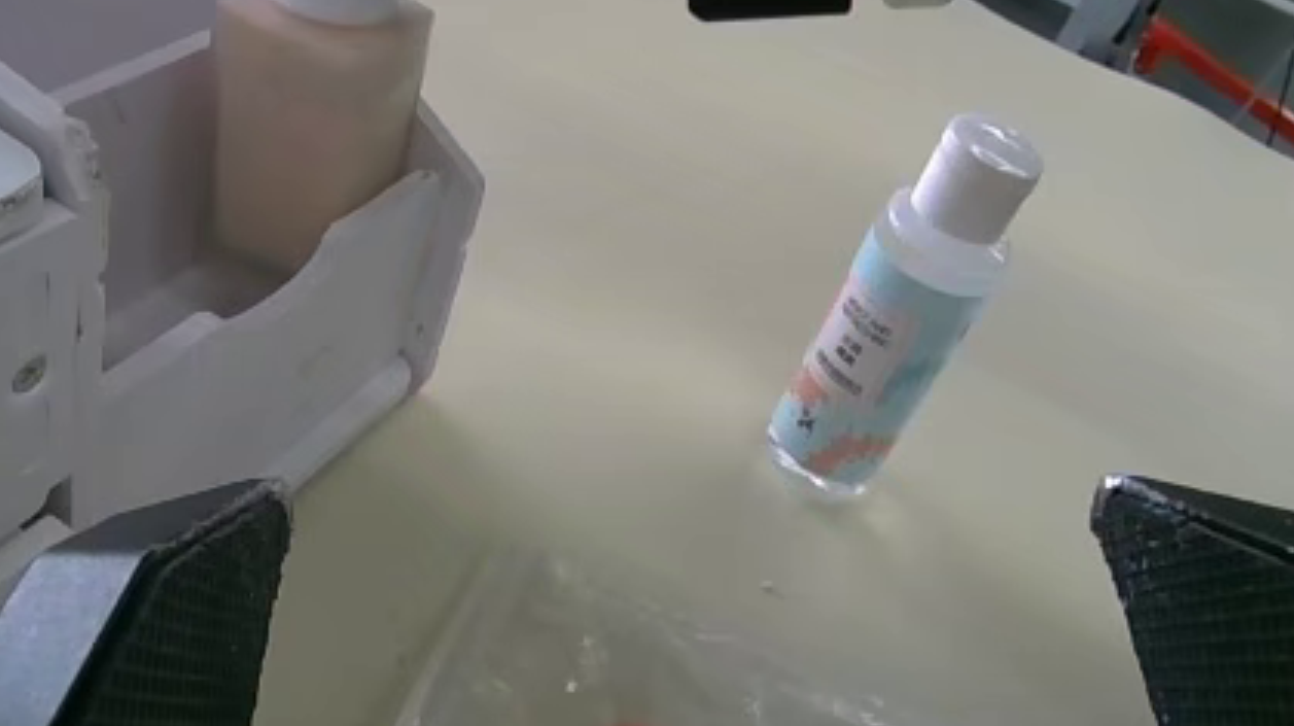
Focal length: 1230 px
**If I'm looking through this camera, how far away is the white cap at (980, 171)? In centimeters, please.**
26.3 centimeters.

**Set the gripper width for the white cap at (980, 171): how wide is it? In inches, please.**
0.8 inches.

